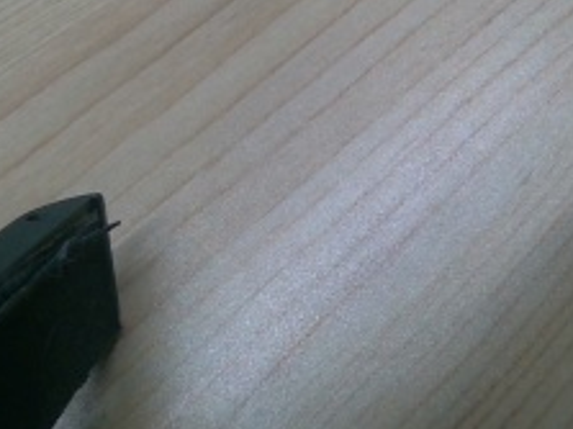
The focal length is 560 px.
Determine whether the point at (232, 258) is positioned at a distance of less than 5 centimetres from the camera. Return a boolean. False
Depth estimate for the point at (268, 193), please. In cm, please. 10.6 centimetres.
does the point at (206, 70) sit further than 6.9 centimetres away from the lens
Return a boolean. True
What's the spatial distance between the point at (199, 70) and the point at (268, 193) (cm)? 3.2 centimetres.
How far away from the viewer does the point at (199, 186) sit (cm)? 10.8 centimetres.
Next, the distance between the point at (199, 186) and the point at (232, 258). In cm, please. 1.6 centimetres.
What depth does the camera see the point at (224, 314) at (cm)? 9.9 centimetres.
